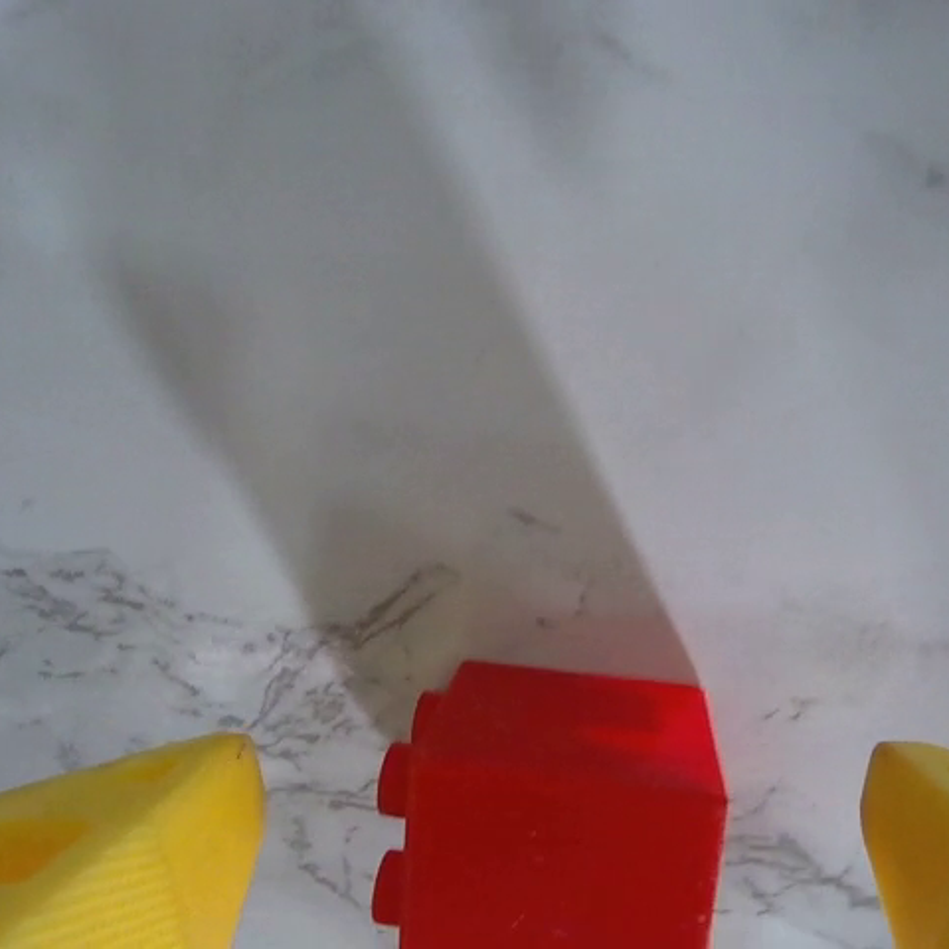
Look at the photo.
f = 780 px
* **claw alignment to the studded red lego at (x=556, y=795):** 1 mm left / 0 mm down.
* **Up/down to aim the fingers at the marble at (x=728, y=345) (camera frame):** Up.
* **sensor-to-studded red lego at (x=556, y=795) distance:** 91 mm.
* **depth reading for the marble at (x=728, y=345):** 112 mm.
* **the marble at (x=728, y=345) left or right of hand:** Right.
